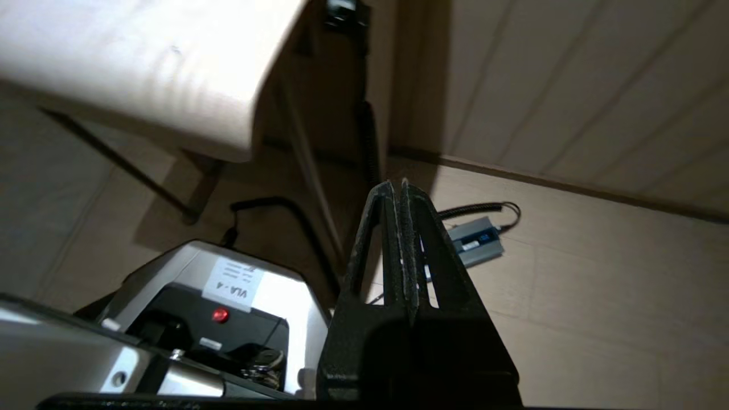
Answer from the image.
distance from camera to point (89,283)? Approximately 104.6 centimeters
Depth-wise, point (647,261) or point (169,65): which comes first? Point (169,65)
Compute the norm of the vector from point (158,53) to point (89,283). Approximately 107.5 centimeters
Give me the depth of point (547,161). Approximately 96.9 centimeters
